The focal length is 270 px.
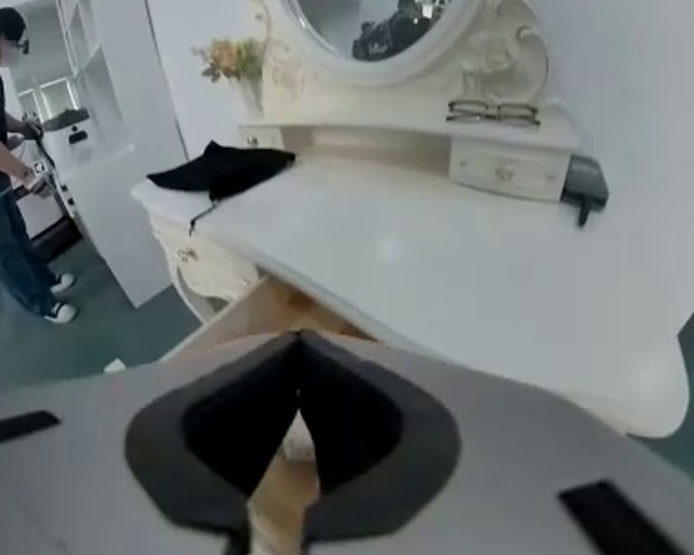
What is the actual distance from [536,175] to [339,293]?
31.4 centimetres

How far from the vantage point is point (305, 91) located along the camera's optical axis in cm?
56.1

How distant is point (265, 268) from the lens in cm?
34.1

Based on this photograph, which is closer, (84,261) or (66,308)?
(66,308)

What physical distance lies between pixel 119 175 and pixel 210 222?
0.986 metres

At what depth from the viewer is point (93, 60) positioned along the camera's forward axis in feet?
2.387

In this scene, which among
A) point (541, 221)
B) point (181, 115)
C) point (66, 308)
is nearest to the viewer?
point (541, 221)

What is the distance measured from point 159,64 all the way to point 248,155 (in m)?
0.894

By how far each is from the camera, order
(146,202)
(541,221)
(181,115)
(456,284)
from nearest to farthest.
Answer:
(456,284), (541,221), (146,202), (181,115)

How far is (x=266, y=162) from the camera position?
520 millimetres

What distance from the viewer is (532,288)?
0.848 feet

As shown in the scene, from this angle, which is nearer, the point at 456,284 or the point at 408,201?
the point at 456,284

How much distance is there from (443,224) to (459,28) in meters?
0.338

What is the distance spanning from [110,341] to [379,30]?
1646 millimetres

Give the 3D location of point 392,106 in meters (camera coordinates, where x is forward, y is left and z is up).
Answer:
(0.476, -0.102, 0.330)

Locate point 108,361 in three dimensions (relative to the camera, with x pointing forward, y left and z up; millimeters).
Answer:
(1025, 1069, -464)

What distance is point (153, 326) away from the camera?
1.172 metres

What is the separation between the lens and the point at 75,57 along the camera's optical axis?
2.571 ft

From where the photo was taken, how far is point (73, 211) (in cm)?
84.2

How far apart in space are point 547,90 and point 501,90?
0.244 ft

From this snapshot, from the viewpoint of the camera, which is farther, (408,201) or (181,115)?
(181,115)

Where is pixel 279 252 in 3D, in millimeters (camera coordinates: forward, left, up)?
(330, 82, 29)

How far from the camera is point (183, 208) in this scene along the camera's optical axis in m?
0.434
